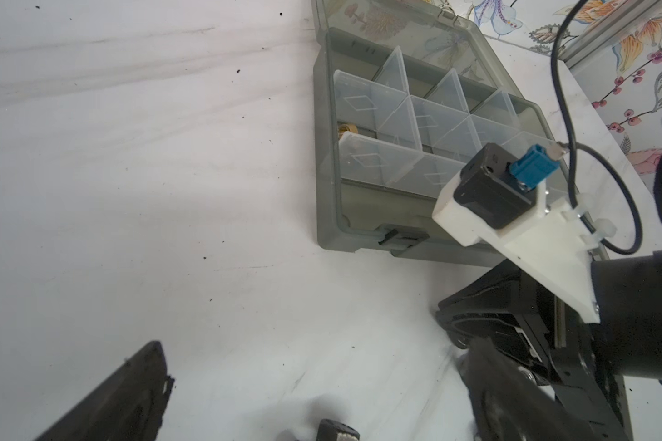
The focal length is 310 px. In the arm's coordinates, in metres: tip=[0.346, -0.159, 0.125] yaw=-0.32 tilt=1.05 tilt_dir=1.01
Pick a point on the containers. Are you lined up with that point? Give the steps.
Containers: pixel (363, 108)
Spot straight below the gripper: (247, 368)
Offset right in the picture ≈ 0.073 m
Offset up in the picture ≈ 0.191 m
Picture right, in the arm's axes = (cos(yaw), sin(yaw)) = (cos(-0.32), sin(-0.32)) = (0.949, -0.315)
Picture up, in the arm's axes = (-sin(yaw), cos(yaw)) = (0.315, 0.949)
Move = offset right × picture right + offset up × picture up = 0.073 × (0.949, -0.315) + 0.191 × (0.315, 0.949) = (0.129, 0.158) m
Goal = tip + move = (0.346, -0.159) + (0.129, 0.158) = (0.475, -0.001) m
Length of the move = √(0.129² + 0.158²) = 0.204 m
Lined up (within 0.02 m)? 0.204 ≥ 0.02, so no
